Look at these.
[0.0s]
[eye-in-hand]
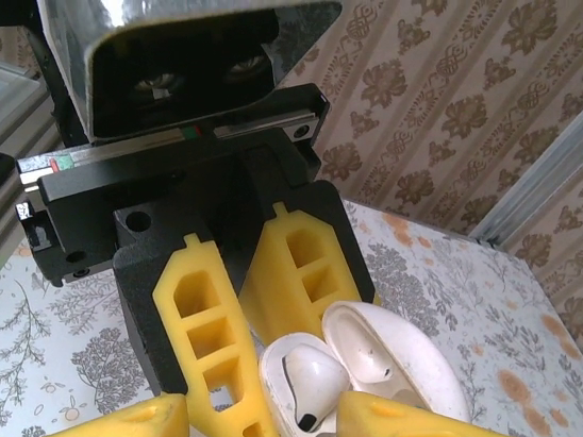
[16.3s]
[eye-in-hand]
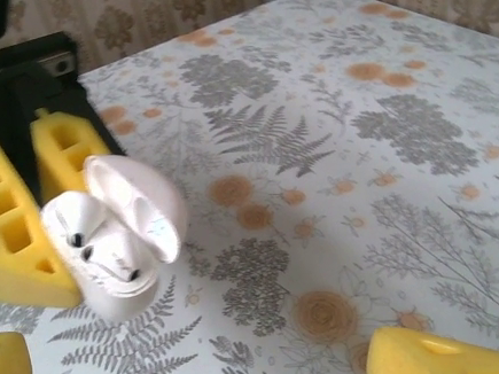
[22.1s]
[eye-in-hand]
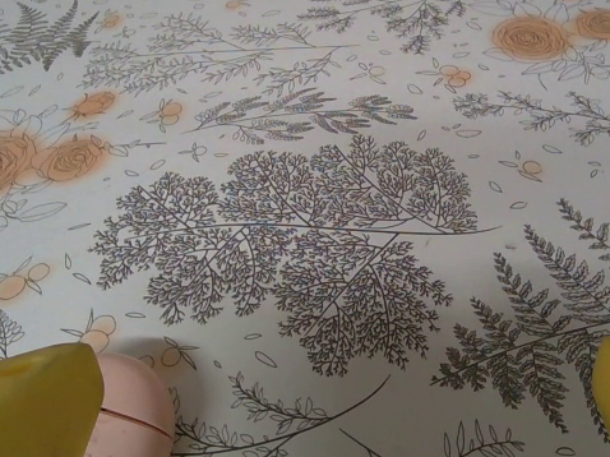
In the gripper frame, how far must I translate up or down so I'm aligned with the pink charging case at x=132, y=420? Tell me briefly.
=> Go 5.0 centimeters down.
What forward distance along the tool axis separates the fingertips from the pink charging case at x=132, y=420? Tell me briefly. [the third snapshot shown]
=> Estimated 2.8 centimeters.
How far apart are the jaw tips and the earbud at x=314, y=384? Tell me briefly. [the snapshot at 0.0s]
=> About 1.3 centimeters.
